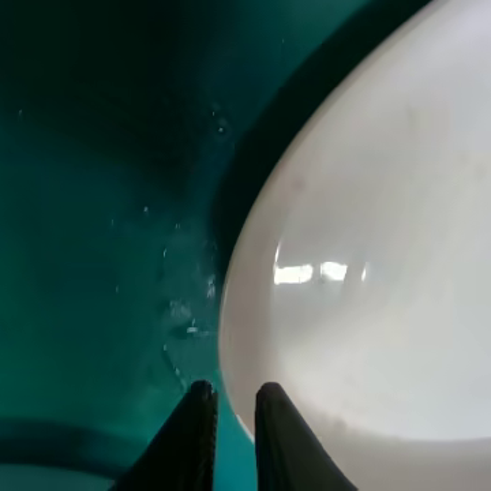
Prompt: Which horizontal direction does the tray at (x=4, y=205) take toward the white plate at (x=453, y=246) in this image, right or left? Answer in JSON.
Response: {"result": "right"}

Prompt: Is a 20 millimetres forward movement of the gripper going to overshoot the white plate at (x=453, y=246) with the fingertips? Answer in JSON.
Response: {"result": false}

